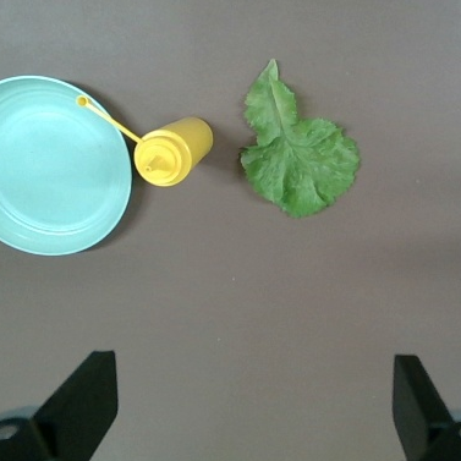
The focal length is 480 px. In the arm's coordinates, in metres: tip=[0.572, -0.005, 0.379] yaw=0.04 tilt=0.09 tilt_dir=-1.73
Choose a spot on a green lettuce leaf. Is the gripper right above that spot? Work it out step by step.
Green lettuce leaf: at (302, 163)
Spot straight below the gripper: (282, 181)
Error right in the picture ≈ 0.022 m
Error up in the picture ≈ 0.019 m
Picture right, in the arm's axes = (cos(yaw), sin(yaw)) = (cos(0.04), sin(0.04)) = (0.999, 0.040)
Picture up, in the arm's axes = (-sin(yaw), cos(yaw)) = (-0.040, 0.999)
Move = error right · picture right + error up · picture up = 0.022 · (0.999, 0.040) + 0.019 · (-0.040, 0.999) = (0.021, 0.020) m
Target = tip + move = (0.572, -0.005) + (0.021, 0.020) = (0.593, 0.015) m
Distance to move = √(0.021² + 0.020²) = 0.029 m
Lined up (within 0.02 m)? 0.029 ≥ 0.02, so no
